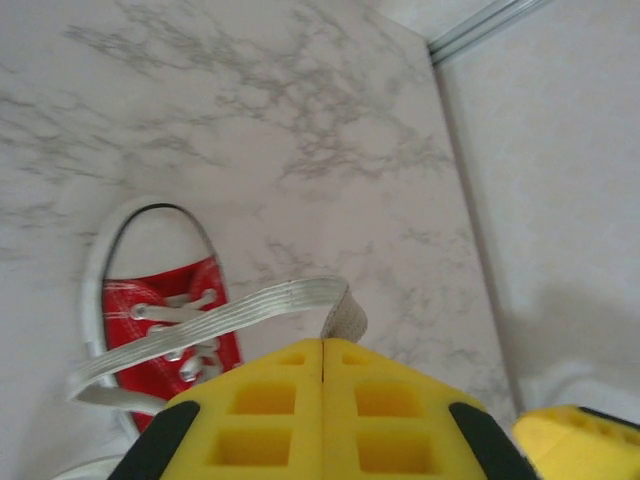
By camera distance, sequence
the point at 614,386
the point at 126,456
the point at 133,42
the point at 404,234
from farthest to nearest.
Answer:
the point at 614,386 > the point at 404,234 > the point at 133,42 > the point at 126,456

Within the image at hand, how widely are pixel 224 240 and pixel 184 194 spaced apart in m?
0.049

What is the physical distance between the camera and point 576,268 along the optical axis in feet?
1.938

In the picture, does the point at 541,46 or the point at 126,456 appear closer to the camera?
the point at 126,456

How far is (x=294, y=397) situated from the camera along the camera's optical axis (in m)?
0.068

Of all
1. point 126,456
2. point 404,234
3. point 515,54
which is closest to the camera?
point 126,456

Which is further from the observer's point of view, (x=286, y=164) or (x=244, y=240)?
(x=286, y=164)

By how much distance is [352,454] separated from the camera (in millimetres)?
53

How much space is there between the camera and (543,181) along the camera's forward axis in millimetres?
615

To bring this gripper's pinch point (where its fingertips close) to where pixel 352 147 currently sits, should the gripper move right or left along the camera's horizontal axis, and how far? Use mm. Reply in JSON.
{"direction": "right", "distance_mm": 40}

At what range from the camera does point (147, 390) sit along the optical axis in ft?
0.762

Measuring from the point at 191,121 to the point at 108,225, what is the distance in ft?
0.380

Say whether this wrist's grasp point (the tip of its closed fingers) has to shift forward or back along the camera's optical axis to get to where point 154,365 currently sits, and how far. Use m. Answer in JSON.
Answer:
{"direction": "forward", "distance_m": 0.142}

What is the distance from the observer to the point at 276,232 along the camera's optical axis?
36.6 centimetres

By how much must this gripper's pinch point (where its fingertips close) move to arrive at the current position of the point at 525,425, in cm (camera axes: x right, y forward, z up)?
(10.5, 10.3, -6.6)

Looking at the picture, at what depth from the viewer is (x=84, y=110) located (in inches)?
10.73

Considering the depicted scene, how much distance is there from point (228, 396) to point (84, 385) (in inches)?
8.13

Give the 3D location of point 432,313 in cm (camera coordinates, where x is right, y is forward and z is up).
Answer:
(14.9, 51.2, -9.8)

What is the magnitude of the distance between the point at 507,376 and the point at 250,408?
2.303 ft

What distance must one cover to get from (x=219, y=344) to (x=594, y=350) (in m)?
0.586

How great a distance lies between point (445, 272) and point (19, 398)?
488mm

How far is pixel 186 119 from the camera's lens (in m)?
0.326

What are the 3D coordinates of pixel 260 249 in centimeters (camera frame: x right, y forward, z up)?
(-5.2, 34.9, -1.0)

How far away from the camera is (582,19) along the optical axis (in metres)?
0.560

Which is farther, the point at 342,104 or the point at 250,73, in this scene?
the point at 342,104

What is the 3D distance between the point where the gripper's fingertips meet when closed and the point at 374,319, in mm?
348

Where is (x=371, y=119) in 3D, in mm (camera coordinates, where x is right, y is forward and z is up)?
(69, 513, 156)
